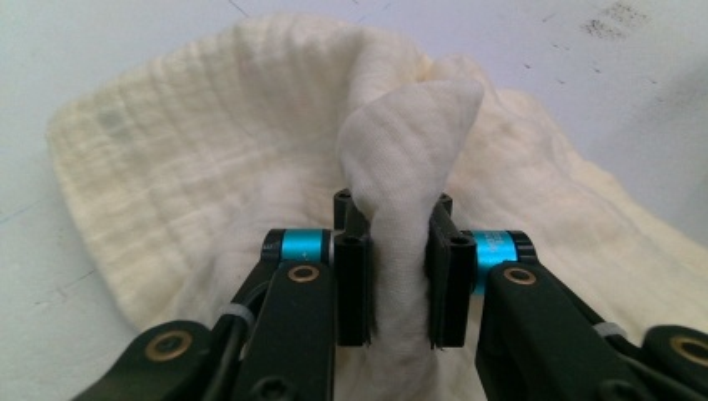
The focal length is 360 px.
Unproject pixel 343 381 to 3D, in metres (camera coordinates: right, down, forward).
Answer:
(-0.003, 0.046, 0.092)

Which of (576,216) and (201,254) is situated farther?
(576,216)

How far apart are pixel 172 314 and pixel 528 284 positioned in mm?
87

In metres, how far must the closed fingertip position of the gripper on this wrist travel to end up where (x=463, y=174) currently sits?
0.044

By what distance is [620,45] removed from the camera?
215 millimetres

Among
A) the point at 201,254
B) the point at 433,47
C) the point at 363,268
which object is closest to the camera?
the point at 363,268

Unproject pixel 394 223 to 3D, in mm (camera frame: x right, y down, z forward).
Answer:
(10, 5, 86)

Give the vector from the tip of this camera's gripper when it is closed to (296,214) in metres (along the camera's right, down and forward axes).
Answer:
(-0.029, -0.003, 0.006)

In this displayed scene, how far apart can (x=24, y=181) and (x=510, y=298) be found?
16.6 cm

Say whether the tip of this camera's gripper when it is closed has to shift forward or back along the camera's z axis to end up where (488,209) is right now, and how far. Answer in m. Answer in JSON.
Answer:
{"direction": "forward", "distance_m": 0.018}

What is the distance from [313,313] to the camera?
61mm

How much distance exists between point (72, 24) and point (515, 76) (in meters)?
0.219

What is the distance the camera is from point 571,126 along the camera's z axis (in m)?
0.181

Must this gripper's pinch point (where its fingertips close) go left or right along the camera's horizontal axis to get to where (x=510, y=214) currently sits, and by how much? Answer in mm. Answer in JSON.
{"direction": "right", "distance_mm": 46}

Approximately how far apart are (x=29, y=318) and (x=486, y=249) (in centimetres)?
13.8

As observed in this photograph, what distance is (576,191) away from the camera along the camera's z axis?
5.46 inches

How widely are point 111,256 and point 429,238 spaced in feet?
0.303

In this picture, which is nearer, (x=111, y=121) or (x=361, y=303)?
(x=361, y=303)

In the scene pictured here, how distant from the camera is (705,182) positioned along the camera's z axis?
0.175m

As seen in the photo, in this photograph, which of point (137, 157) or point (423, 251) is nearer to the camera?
point (423, 251)

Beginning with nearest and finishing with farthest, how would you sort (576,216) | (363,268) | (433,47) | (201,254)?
(363,268)
(201,254)
(576,216)
(433,47)

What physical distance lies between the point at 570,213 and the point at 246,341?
0.120 metres

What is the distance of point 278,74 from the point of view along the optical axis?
136 mm

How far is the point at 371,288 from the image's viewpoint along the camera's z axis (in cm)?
8.6

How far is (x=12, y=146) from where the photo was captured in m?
0.138

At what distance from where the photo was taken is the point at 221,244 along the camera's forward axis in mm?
108

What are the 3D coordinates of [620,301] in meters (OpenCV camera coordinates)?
(0.090, 0.034, 0.122)
